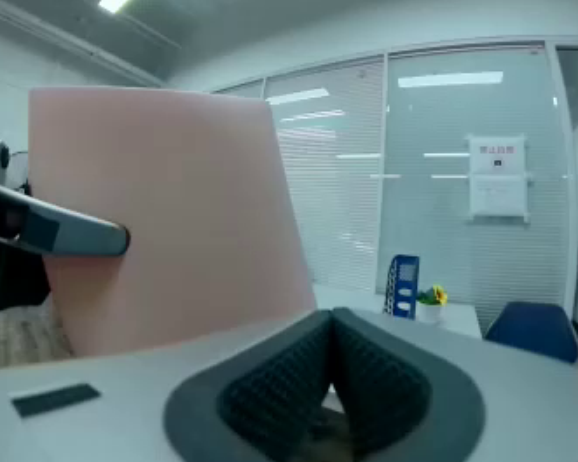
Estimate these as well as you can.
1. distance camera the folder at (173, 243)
21.1 centimeters
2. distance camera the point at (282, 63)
199.4 centimeters
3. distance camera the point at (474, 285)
123.5 centimeters
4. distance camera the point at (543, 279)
102.4 centimeters
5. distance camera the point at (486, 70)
113.6 centimeters
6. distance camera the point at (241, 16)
235.5 centimeters
